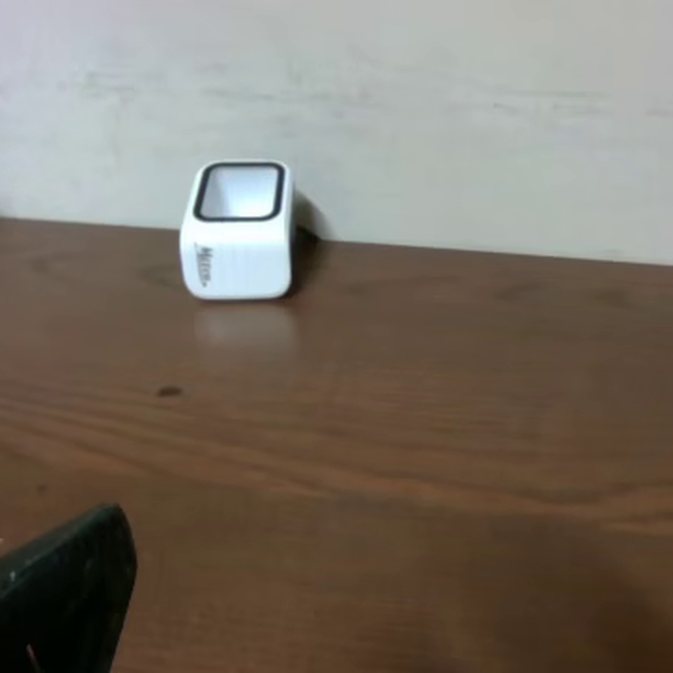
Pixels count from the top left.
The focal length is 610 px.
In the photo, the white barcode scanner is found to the left of the gripper.
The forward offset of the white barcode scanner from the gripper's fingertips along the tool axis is thirty-nine centimetres.
